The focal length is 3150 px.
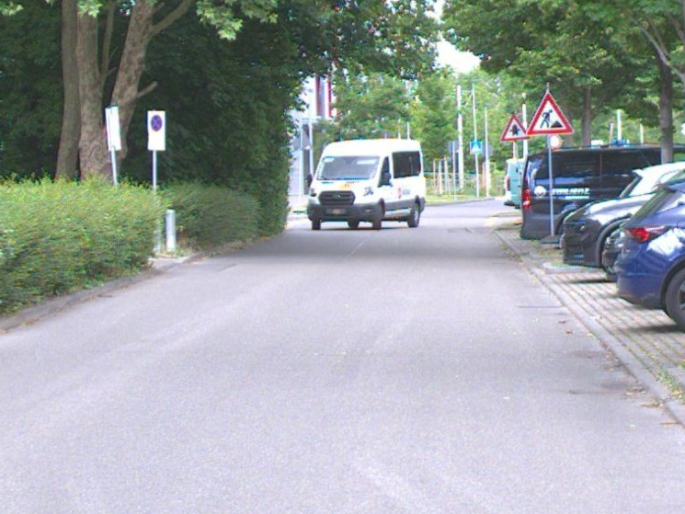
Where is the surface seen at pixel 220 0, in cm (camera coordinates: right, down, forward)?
(-238, -496, 6140)

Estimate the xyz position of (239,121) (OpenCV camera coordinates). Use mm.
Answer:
(-2290, -2978, 70088)

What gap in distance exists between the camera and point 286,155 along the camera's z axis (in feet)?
224

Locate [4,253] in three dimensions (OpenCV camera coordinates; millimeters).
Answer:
(-3197, -32, 29922)

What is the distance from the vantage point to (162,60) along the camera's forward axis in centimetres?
6033

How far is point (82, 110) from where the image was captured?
65.0 m

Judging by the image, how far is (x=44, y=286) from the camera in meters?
32.3

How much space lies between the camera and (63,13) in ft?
212

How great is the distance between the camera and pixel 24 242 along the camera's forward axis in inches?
1186

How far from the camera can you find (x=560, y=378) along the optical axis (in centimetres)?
2375

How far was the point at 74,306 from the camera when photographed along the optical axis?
34.2 metres

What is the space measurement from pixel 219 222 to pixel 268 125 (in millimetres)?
11357

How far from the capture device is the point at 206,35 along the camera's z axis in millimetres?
65839

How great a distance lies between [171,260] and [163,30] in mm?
14759
